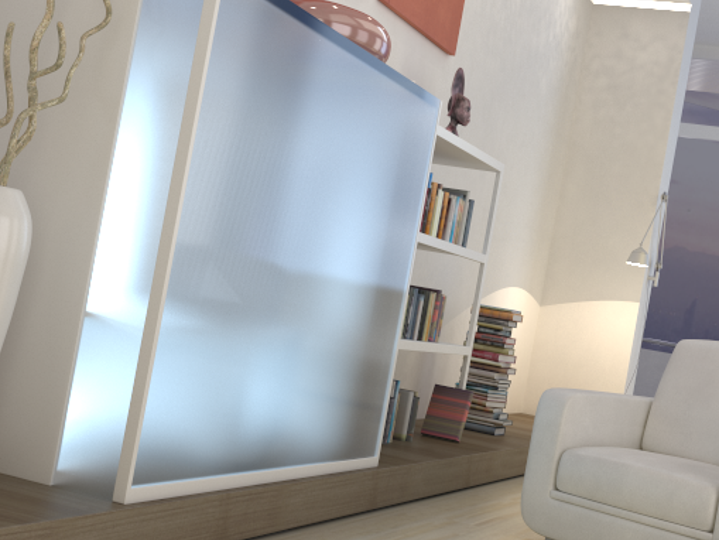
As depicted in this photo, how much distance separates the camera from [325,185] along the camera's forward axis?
12.9 feet

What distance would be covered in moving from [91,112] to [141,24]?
0.86 ft

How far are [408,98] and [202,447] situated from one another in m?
1.57

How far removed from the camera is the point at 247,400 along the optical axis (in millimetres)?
3671

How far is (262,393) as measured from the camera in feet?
12.3

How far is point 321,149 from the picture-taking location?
12.6 feet

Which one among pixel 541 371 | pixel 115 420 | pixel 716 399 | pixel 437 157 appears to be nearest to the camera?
pixel 115 420

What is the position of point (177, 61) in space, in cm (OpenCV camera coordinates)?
(-46, -53, 322)

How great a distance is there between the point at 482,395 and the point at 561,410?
91.7 inches

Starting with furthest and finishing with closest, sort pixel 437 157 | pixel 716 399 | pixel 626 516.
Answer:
pixel 437 157 > pixel 716 399 > pixel 626 516

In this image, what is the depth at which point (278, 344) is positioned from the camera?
149 inches

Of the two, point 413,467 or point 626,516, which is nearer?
point 626,516

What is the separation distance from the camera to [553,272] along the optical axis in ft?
29.5

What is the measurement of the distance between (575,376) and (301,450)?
510cm

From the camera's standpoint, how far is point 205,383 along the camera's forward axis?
3.43 meters

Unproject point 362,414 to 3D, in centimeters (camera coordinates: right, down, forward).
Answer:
(1, 52, 448)

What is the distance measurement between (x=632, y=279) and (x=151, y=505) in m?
6.07

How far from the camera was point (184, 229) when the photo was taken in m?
3.22

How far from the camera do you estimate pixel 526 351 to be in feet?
29.0

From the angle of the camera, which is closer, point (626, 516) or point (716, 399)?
point (626, 516)

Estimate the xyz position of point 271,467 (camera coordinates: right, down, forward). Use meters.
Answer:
(-0.27, 0.61, 3.88)

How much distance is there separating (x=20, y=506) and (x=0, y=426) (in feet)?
1.44

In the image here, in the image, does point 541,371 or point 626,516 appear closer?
point 626,516
